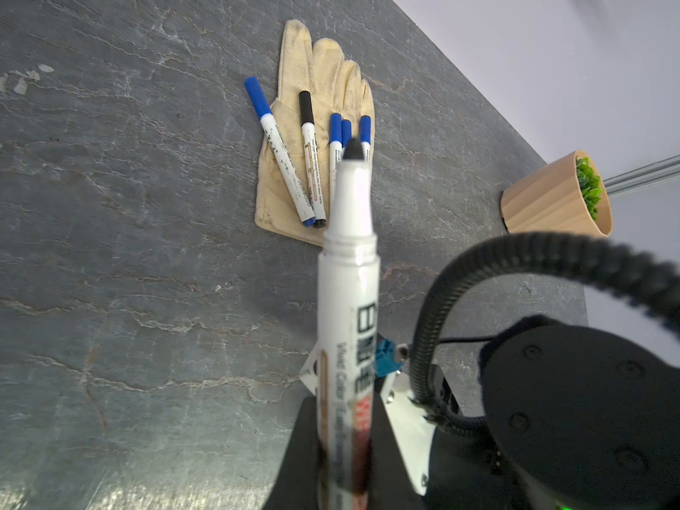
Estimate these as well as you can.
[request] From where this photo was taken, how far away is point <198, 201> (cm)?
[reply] About 24.1 centimetres
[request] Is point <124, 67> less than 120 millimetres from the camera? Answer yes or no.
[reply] No
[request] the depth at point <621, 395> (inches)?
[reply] About 3.8 inches
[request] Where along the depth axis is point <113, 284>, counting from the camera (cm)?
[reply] About 20.0 centimetres
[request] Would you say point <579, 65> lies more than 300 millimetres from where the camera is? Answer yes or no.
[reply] Yes
